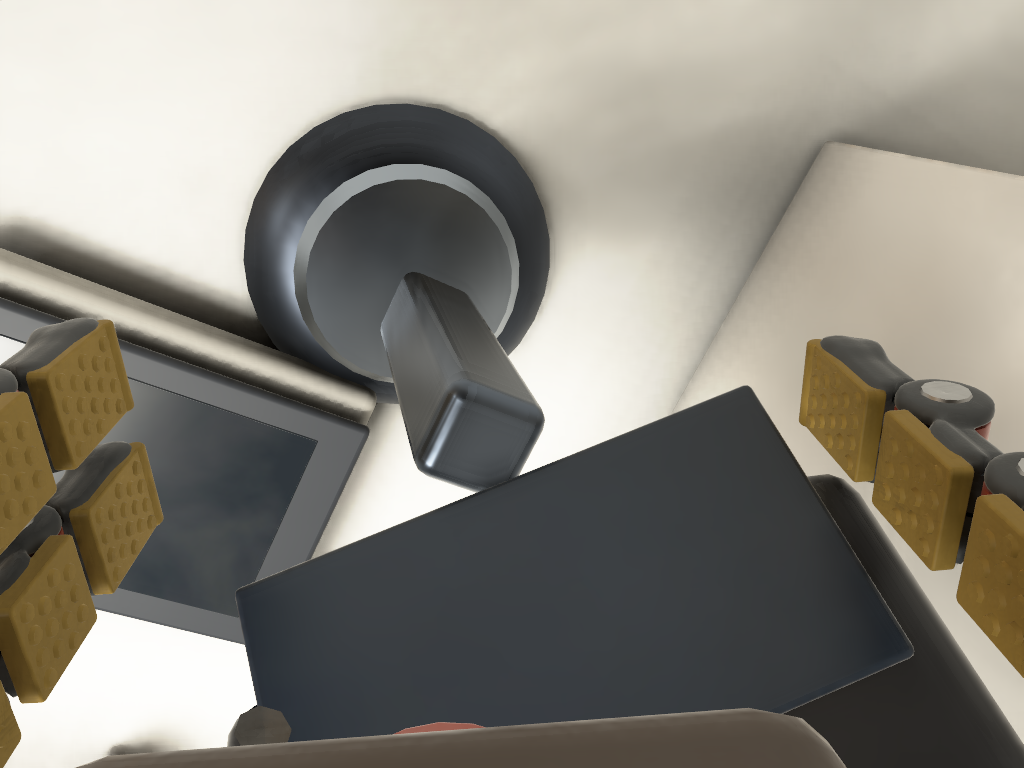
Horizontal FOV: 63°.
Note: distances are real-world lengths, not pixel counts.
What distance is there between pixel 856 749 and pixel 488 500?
7.6 cm

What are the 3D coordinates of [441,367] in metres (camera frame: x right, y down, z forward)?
(-0.014, -0.003, 0.172)

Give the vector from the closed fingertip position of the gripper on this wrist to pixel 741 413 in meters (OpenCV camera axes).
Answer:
(0.053, 0.003, -0.002)

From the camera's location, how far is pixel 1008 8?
323mm

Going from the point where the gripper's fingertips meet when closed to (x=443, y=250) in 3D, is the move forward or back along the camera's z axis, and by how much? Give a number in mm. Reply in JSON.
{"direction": "forward", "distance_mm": 107}

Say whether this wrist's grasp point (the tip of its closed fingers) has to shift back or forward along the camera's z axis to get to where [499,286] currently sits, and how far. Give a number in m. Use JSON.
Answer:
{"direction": "forward", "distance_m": 0.116}

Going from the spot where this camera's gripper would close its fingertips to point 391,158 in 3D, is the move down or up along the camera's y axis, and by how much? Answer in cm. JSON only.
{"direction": "up", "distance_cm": 7.7}

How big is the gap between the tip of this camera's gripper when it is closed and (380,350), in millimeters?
122

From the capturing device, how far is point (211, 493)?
0.29m

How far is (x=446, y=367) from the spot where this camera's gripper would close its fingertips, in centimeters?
0.9

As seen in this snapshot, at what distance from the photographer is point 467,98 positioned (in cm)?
29.1

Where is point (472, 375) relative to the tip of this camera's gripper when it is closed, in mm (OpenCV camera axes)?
(0, -5, -3)

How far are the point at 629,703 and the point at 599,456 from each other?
0.05m

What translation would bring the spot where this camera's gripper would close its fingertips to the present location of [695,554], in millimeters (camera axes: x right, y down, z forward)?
(41, 28, -15)

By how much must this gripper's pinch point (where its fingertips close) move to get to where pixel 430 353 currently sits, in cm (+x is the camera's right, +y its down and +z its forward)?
(-1.0, -1.0, 1.3)

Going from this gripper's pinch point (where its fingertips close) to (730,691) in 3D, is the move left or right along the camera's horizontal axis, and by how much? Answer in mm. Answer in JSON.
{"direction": "right", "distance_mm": 44}

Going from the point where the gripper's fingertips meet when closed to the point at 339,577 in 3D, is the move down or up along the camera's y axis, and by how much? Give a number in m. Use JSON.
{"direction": "down", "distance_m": 0.034}

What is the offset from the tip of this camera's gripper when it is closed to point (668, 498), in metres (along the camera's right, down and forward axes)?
(0.037, 0.019, -0.009)

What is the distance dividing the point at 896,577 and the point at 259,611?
4.60 inches

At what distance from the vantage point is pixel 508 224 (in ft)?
0.96
